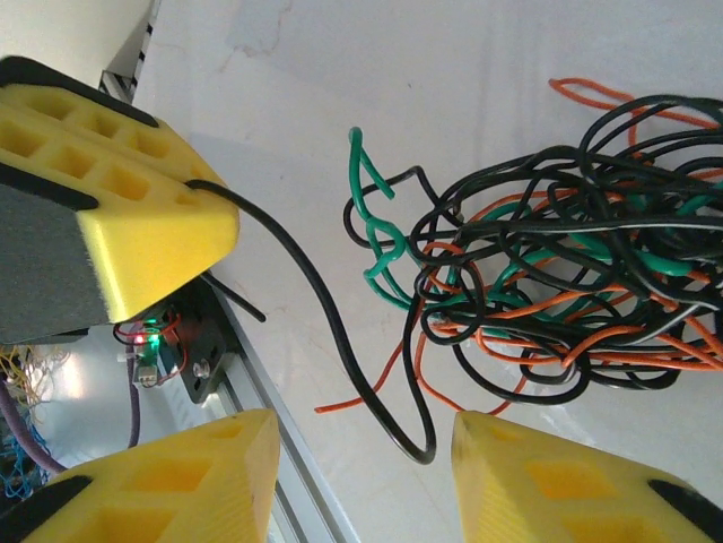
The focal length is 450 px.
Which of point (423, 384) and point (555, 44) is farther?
point (423, 384)

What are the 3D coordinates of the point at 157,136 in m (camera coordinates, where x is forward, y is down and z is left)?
(0.126, -0.039, 0.058)

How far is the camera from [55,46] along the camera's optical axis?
0.471 metres

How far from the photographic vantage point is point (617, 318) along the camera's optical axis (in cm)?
12.7

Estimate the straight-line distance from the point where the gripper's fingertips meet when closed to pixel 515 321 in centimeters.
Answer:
6.4

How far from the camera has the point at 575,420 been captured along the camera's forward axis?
0.151 meters

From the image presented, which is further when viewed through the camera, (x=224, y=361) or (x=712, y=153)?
(x=224, y=361)

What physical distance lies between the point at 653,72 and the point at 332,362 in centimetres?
18.1

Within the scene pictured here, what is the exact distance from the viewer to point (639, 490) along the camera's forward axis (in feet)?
0.201

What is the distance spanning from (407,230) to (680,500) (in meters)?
0.153

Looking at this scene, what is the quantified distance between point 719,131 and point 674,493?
0.109 m

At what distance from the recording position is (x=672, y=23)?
13.4 cm

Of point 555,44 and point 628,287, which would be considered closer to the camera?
point 628,287

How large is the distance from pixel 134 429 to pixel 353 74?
1.156 feet

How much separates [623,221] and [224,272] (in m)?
0.265

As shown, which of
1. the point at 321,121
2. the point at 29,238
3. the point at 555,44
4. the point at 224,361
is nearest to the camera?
the point at 29,238

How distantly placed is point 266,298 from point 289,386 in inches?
2.23

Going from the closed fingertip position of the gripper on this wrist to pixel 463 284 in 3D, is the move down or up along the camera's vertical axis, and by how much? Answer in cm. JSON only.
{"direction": "up", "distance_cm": 3.0}

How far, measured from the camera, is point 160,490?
0.210 ft

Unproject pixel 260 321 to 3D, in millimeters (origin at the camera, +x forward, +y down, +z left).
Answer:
(282, 32, 63)

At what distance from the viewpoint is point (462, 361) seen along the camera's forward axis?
164 mm

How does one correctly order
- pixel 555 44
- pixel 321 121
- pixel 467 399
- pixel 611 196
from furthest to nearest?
pixel 321 121 > pixel 467 399 > pixel 555 44 > pixel 611 196

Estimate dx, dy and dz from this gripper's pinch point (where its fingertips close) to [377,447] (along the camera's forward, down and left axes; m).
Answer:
(0.118, 0.050, -0.008)

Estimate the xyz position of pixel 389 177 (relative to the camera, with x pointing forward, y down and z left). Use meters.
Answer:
(0.211, -0.045, -0.014)

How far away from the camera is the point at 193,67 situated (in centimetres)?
35.5

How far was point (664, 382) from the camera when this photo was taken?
0.405 ft

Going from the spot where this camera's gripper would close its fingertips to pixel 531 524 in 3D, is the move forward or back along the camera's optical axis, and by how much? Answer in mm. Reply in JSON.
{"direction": "back", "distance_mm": 39}
